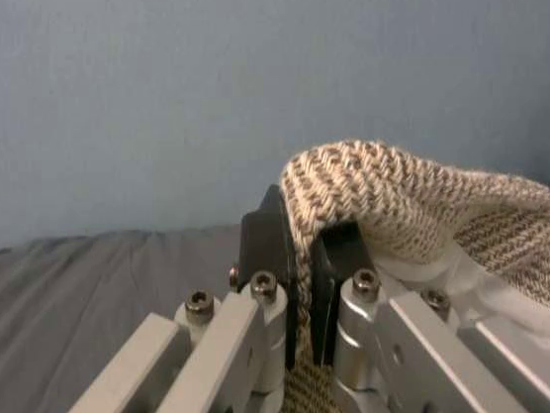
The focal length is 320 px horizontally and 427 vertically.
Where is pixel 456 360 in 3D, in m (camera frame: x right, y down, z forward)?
(0.036, 0.023, 0.065)

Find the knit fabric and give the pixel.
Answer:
(392,198)

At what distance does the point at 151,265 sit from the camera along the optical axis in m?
0.492

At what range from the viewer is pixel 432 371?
6.6cm

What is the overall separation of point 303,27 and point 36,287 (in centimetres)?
49.7

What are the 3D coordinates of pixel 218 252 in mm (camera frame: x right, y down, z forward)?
(-93, 54, 515)

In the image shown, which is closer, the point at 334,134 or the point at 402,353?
the point at 402,353

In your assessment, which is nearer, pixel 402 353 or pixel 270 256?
pixel 402 353

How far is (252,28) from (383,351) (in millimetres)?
468

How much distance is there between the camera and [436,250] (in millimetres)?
139

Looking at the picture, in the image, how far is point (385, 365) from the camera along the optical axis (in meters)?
0.082

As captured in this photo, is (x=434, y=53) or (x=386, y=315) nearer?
(x=386, y=315)

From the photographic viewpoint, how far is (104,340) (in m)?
0.377

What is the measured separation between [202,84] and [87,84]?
7.16 inches

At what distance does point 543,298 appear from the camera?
0.145 metres

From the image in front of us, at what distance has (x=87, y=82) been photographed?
494mm

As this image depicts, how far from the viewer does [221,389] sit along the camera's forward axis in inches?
2.44
